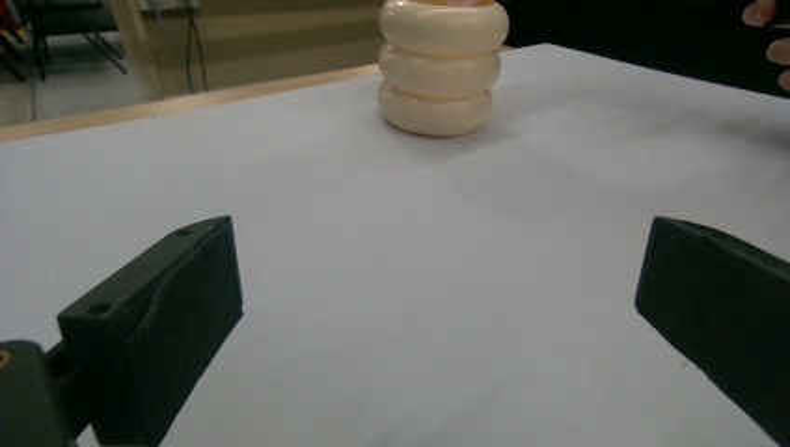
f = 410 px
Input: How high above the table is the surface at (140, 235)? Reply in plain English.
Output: It's 0.000 m up.
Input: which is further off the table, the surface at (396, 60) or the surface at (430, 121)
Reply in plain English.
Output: It's the surface at (396, 60).
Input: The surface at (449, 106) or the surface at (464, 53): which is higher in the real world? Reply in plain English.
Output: The surface at (464, 53) is higher.
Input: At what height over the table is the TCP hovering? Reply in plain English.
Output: The tips are 0.076 m up.
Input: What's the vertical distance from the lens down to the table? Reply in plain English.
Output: The camera is at 0.144 m.
